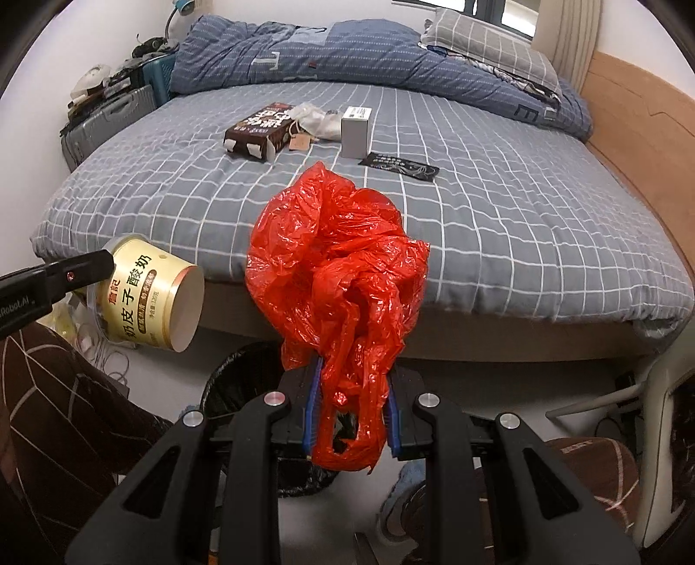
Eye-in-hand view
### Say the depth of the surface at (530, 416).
About 0.621 m

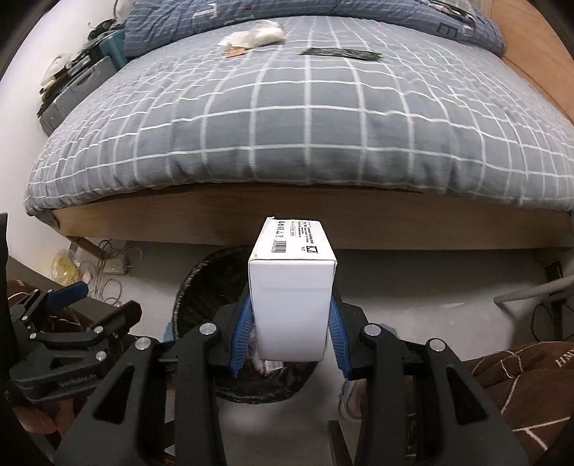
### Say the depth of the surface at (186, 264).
About 0.680 m

